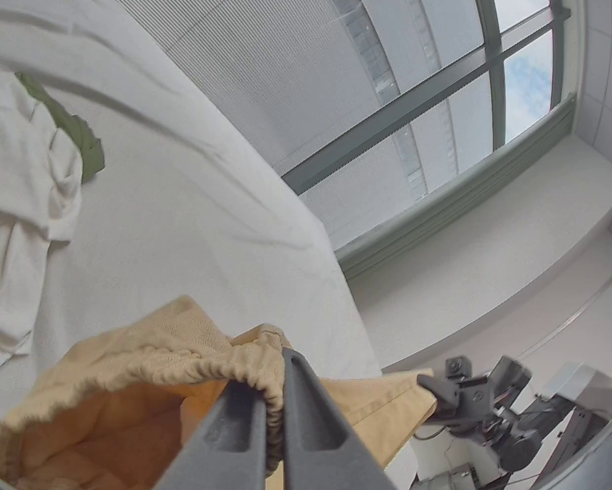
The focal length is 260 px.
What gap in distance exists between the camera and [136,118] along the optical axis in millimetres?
376

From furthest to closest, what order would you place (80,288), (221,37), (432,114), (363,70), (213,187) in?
(432,114)
(363,70)
(221,37)
(213,187)
(80,288)

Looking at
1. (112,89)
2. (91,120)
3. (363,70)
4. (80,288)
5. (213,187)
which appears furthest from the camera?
(363,70)

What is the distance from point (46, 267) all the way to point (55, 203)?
2.36 inches

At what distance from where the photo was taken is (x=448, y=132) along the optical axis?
154.1cm

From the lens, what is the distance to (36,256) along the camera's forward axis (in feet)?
0.455

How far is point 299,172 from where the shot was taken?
1511mm

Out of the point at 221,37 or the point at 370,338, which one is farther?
the point at 370,338

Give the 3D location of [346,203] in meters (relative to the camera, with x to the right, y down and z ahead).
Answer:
(0.273, -0.279, 1.713)

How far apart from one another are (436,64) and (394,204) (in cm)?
99.4

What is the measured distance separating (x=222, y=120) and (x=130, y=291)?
0.857 metres

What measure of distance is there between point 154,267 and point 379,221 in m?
1.832

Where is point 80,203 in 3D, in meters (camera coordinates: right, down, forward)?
(-0.237, -0.039, 0.204)

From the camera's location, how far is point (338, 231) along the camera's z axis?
74.78 inches

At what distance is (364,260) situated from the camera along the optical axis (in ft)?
6.740

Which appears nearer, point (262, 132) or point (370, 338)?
point (262, 132)

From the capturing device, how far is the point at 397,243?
200.4 centimetres

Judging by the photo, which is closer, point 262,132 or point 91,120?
point 91,120

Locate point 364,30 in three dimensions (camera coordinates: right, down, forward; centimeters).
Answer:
(32.8, -104.1, 100.6)

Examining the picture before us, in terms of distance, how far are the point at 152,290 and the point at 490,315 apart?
2.282 m

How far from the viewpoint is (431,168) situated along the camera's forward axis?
172.5cm

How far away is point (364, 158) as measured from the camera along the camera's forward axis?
4.909ft

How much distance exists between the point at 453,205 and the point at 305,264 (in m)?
1.581
